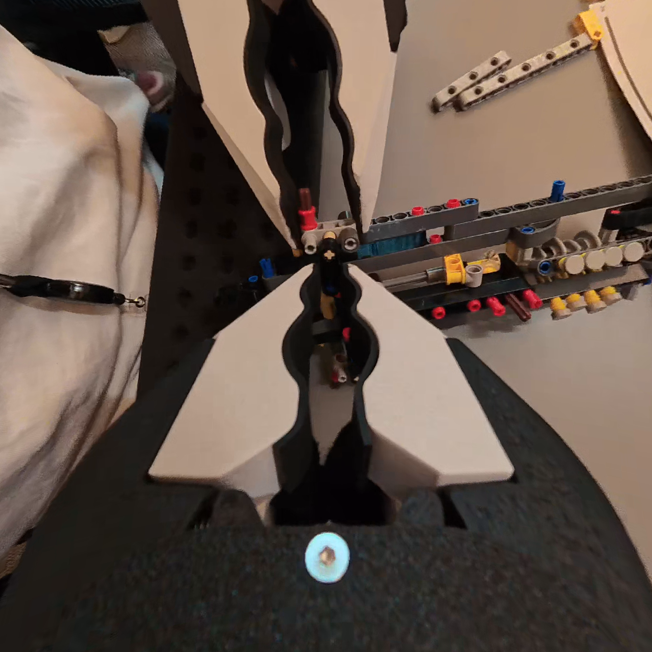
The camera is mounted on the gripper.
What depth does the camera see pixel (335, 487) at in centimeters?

~21.3 cm

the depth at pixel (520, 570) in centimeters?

~5.0 cm

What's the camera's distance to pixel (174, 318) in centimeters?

~21.6 cm

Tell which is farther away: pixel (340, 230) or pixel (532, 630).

Pixel (340, 230)

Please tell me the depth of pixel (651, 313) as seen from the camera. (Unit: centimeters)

~19.9 cm

